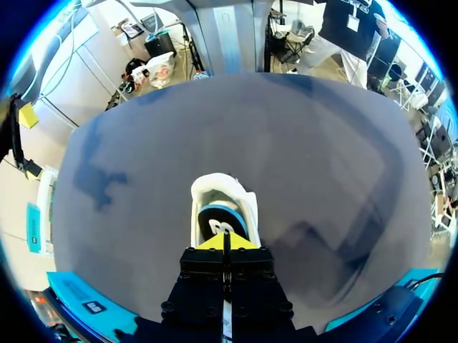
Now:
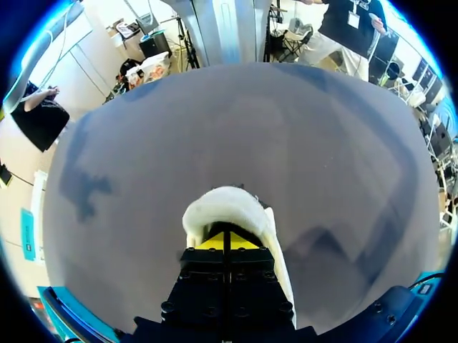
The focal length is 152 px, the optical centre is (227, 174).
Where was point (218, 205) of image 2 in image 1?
[209, 184]
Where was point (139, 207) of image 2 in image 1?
[151, 196]
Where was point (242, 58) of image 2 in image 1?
[243, 64]
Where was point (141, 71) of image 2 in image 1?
[146, 71]
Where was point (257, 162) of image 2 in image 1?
[246, 161]
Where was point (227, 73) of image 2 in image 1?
[226, 83]
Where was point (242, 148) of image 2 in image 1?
[234, 150]
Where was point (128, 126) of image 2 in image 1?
[140, 128]
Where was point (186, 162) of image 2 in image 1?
[190, 160]
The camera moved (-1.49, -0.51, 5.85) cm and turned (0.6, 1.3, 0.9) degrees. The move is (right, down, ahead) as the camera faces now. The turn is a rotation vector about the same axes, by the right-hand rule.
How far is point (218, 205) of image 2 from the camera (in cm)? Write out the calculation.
Match in image 1: (209, 184)
Lens distortion: small
Without the rotation = (209, 184) rotated by (-0.6, -1.3, -0.9) degrees = (206, 186)
Shift in y = 186 - 205 = -19 px
Pixels from centre = 186 - 174 = 12 px
Depth = (focal length * move down - pixels from centre * move ahead) / shift = (152 * (-0.51) - 12 * 5.85) / (-19) = (-77.52 - 70.2) / (-19) = -147.72 / (-19) = 7.8 cm
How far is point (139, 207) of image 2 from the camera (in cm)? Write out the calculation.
Match in image 1: (151, 196)
Lens distortion: too large to triangulate
Depth by eye ≈ 20.7 cm
